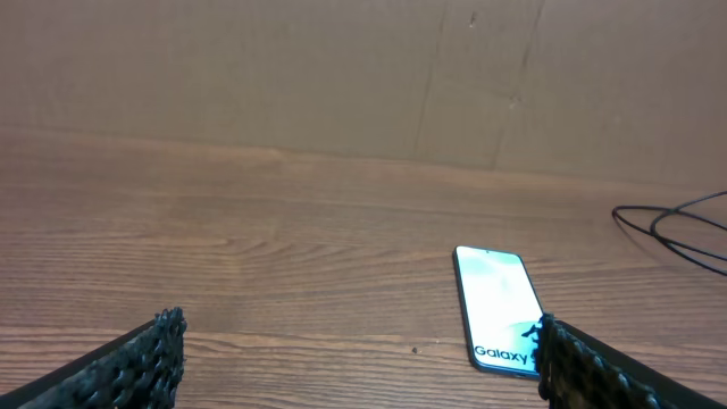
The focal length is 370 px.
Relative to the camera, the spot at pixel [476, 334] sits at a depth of 30.9 cm.
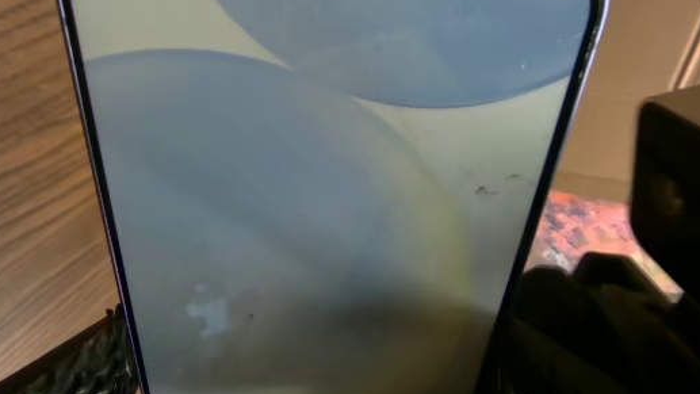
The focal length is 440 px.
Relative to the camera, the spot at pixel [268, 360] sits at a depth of 8.8 cm.
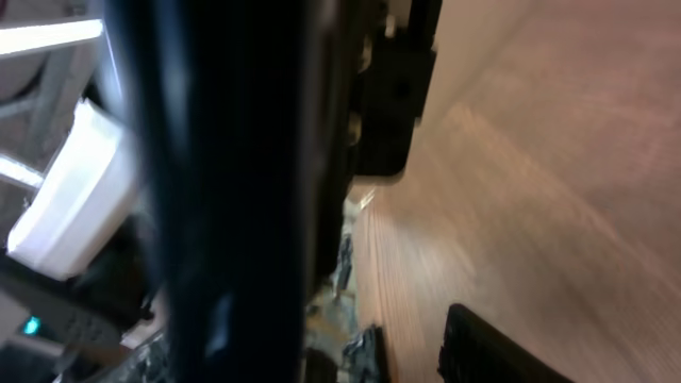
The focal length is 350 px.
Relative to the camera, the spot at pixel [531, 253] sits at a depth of 43.1 cm.
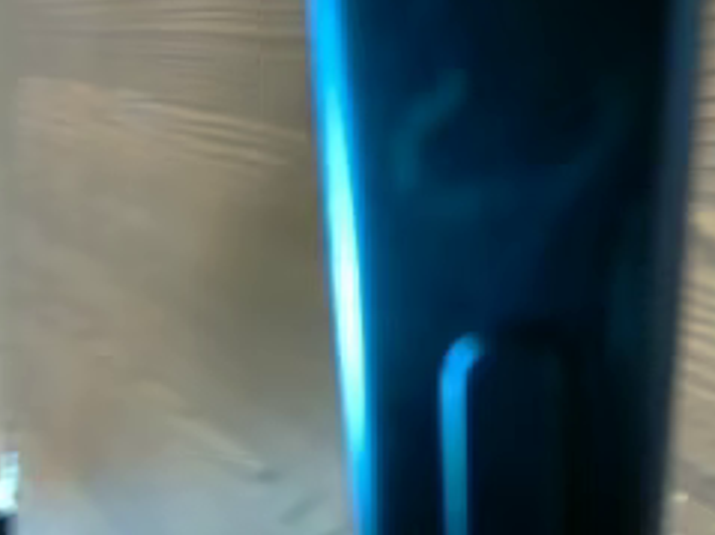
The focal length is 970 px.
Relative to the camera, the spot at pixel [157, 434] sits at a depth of 60.3 cm.
